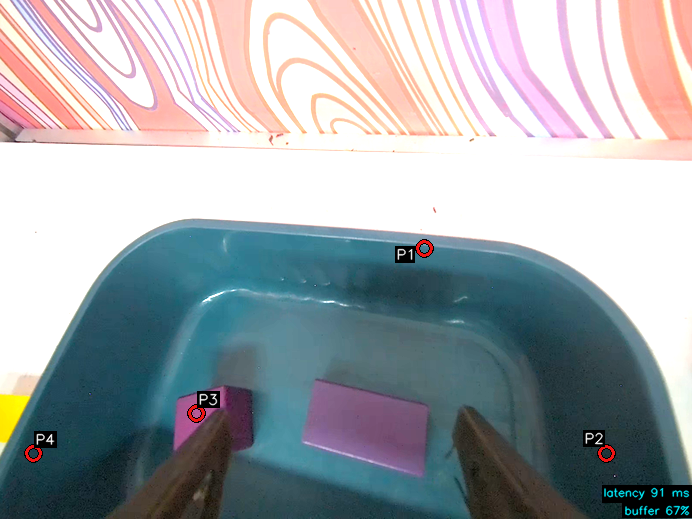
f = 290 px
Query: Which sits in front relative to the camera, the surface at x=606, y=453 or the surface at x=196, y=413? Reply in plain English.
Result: The surface at x=606, y=453 is closer.
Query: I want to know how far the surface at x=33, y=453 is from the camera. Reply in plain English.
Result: Close to 133 mm.
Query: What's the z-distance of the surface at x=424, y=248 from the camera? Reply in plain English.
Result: Close to 131 mm.
